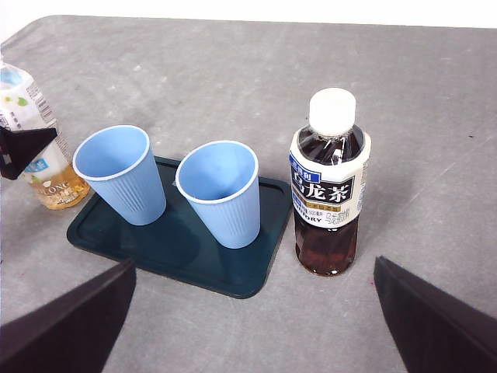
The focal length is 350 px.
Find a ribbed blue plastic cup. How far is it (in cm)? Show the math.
Location: (114, 159)
Edge pixels: (92, 134), (165, 205)
Apparent span = sqrt((165 - 92)**2 + (205 - 134)**2) = 102 px
Physical span ~ 11.8 cm
Distance = focal length * physical span / apparent span = 350 * 11.8 / 102 = 40.5 cm
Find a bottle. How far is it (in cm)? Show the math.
Location: (330, 149)
Edge pixels: (291, 176), (364, 186)
Apparent span = sqrt((364 - 291)**2 + (186 - 176)**2) = 74 px
Physical span ~ 5.6 cm
Distance = focal length * physical span / apparent span = 350 * 5.6 / 74 = 26.5 cm
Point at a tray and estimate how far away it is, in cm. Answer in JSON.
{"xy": [175, 248], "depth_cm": 41.5}
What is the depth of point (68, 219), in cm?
47.0
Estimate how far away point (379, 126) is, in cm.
50.3
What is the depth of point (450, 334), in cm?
8.2
